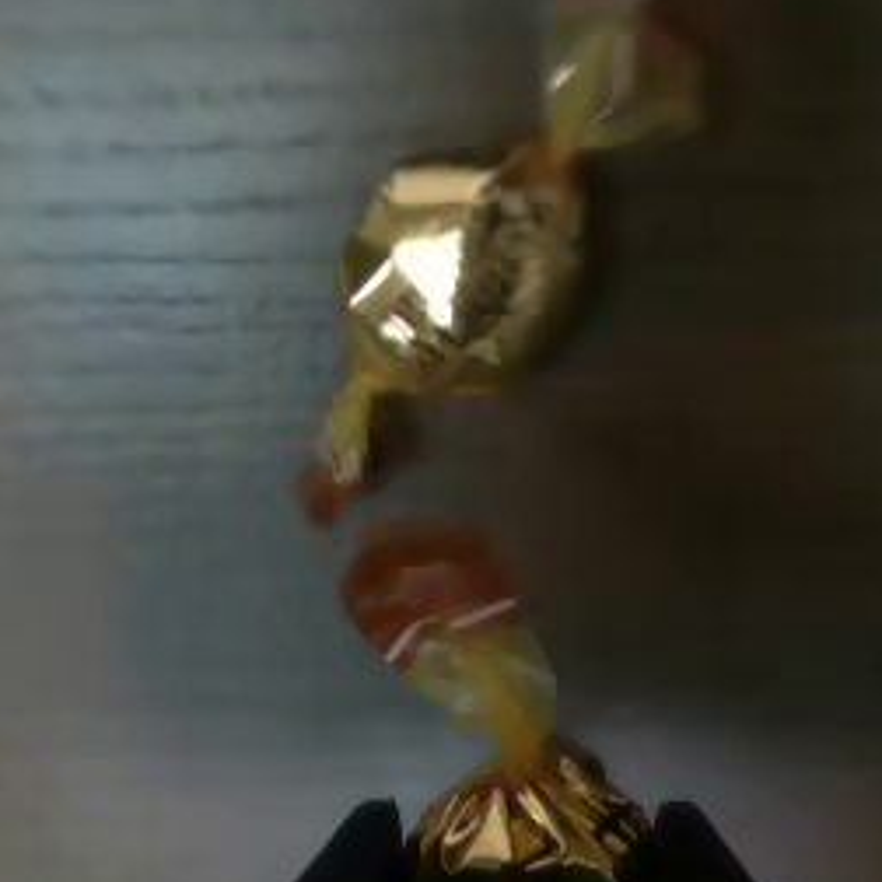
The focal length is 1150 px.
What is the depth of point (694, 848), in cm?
8.5
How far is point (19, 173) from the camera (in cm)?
11.8
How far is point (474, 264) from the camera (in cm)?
10.6
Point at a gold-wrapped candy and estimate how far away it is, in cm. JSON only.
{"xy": [460, 260], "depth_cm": 10.6}
